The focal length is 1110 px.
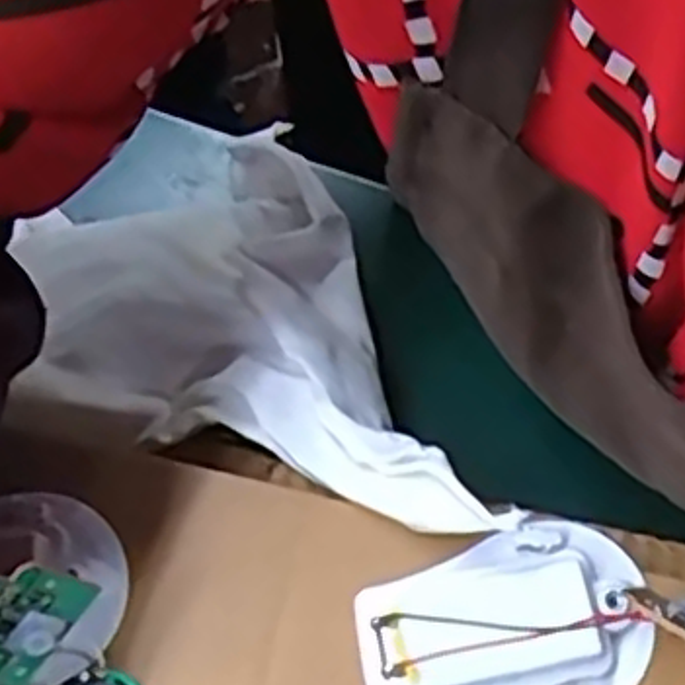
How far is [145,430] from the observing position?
0.349 metres

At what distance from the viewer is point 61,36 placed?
9.06 inches

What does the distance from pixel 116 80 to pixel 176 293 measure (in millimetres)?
114

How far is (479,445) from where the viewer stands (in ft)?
1.178

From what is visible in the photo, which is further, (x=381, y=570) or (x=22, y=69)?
(x=381, y=570)

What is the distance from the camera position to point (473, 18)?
22.3cm

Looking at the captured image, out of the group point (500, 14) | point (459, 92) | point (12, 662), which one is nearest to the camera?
point (500, 14)

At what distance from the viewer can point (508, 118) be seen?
9.60 inches

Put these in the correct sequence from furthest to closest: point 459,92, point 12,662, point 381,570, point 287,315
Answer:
point 287,315 > point 381,570 > point 12,662 > point 459,92

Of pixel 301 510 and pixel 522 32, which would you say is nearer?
pixel 522 32

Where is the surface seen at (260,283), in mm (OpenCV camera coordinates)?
(-26, -19, 356)

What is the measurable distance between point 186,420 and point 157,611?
0.192ft

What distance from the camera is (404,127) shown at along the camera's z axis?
10.52 inches

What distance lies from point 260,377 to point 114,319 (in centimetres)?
5.2

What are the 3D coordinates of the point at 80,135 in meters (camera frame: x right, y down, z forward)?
(-0.060, -0.048, 0.263)

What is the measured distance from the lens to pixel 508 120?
0.244 metres

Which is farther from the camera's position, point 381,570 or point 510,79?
point 381,570

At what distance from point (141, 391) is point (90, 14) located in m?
0.151

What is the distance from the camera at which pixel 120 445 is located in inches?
13.61

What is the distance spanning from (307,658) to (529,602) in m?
0.063

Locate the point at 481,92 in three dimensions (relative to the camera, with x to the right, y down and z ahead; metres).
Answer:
(0.031, -0.055, 0.242)

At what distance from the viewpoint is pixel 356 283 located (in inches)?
14.90

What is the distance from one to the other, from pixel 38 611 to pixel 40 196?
9.9 cm
